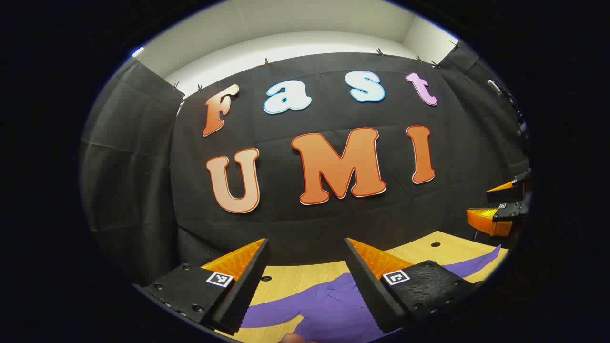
Between pixel (258, 274) and pixel (272, 231), the greater distance from the camera belongs to pixel (272, 231).
The depth at pixel (325, 211) is 668 millimetres.
From where the picture was taken, pixel (264, 70) is about 703 millimetres away.
The image puts pixel (398, 202) at a depth of 620 millimetres.
